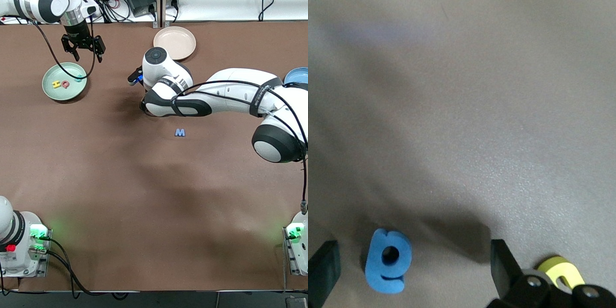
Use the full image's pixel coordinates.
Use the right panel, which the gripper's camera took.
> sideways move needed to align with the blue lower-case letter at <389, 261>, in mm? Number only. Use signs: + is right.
-14
